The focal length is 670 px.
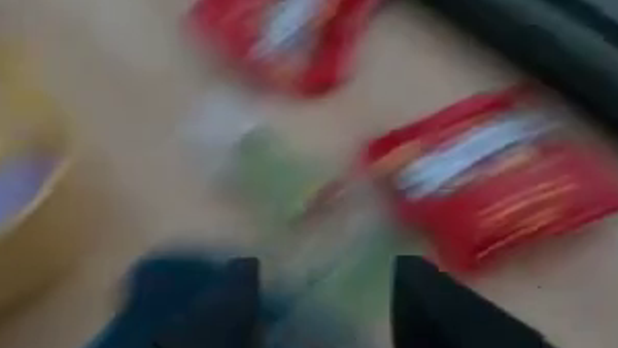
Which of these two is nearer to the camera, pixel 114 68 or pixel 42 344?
pixel 42 344

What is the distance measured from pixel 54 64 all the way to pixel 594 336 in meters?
0.226

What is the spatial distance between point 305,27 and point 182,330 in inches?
8.27

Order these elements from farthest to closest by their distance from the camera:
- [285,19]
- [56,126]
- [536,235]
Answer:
[285,19] > [536,235] > [56,126]

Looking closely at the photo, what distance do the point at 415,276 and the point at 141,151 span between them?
177 millimetres

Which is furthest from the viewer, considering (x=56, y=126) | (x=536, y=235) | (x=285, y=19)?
(x=285, y=19)

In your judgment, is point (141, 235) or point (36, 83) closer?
point (36, 83)

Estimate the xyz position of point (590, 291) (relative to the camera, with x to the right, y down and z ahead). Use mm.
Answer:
(94, 40, 237)

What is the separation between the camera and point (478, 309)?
0.085 metres

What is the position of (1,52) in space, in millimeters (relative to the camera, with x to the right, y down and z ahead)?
(-101, -40, 212)

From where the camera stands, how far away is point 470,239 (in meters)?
0.226

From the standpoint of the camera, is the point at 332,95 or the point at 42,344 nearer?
the point at 42,344

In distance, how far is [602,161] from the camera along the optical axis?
0.870 feet

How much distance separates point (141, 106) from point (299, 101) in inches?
2.50

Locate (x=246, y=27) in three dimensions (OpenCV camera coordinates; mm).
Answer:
(-26, -59, 269)

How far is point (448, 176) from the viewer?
23.9cm

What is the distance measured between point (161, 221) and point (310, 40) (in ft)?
0.311

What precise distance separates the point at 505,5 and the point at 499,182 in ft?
0.283

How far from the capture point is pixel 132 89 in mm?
268

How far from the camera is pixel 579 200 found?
0.779ft

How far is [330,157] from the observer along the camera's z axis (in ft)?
0.838

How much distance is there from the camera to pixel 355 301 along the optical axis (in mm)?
220

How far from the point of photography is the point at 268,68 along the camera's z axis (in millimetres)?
268
